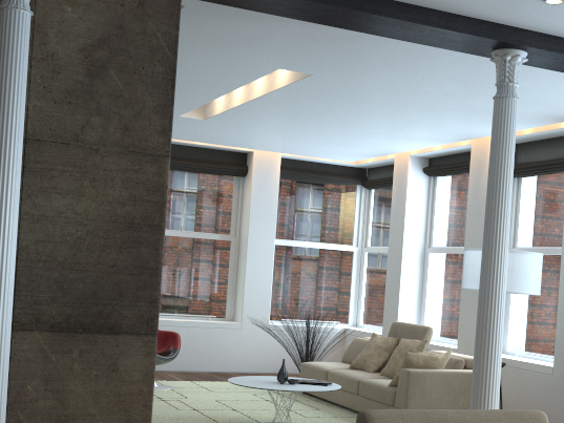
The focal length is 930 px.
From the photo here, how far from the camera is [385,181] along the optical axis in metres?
12.9

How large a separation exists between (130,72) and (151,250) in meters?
0.98

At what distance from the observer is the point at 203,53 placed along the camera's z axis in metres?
7.13

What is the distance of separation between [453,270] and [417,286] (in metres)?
0.75

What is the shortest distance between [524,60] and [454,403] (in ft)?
12.6

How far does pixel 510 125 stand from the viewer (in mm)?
5808

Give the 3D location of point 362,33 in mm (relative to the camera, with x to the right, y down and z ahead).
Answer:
(531, -1161, 6150)

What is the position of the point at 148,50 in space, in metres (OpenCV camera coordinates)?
(-0.73, -0.88, 5.30)

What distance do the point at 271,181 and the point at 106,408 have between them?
7842 millimetres

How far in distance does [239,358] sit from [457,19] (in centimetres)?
784

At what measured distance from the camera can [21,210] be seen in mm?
5022

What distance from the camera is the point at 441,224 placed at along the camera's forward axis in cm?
1165

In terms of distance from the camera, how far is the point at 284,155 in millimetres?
12900

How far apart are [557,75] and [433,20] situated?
177 centimetres

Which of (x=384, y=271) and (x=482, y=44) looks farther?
(x=384, y=271)

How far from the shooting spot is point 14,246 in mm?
4741

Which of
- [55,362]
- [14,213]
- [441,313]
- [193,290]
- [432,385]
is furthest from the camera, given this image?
[193,290]

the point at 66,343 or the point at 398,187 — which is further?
the point at 398,187

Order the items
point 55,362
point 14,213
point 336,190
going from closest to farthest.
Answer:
point 14,213, point 55,362, point 336,190

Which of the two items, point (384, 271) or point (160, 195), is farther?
point (384, 271)

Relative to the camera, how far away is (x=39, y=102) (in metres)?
5.08

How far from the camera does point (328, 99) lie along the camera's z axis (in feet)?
28.0

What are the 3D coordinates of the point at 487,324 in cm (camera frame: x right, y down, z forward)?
(129, 71, 572)
